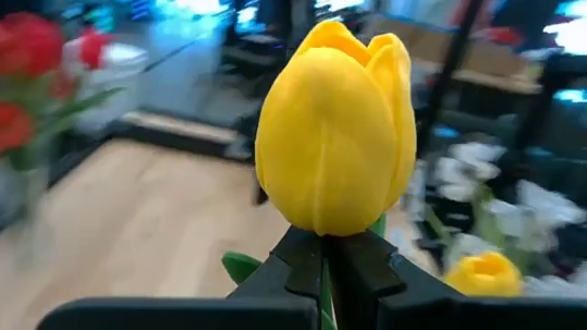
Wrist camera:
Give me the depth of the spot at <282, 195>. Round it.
4 inches.
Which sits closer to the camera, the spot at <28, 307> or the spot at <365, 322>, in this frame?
The spot at <365, 322>.
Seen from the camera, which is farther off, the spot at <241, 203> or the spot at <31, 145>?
The spot at <241, 203>.
